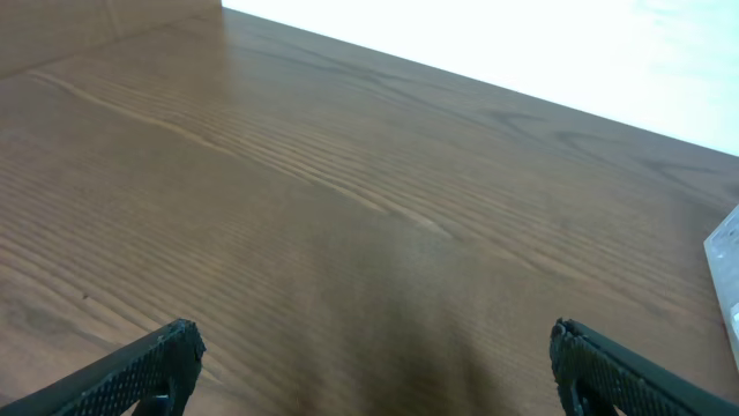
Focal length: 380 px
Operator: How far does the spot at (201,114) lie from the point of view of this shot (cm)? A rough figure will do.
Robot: About 41 centimetres.
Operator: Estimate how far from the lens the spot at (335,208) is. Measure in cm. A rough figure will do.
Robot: It's roughly 33 centimetres from the lens.
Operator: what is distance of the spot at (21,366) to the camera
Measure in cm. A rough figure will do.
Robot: I'd say 21 centimetres.
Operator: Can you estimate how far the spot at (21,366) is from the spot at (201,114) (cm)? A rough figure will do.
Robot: 28 centimetres
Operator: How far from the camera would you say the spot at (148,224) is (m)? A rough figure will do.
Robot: Around 0.29 metres.
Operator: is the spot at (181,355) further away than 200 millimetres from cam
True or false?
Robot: False
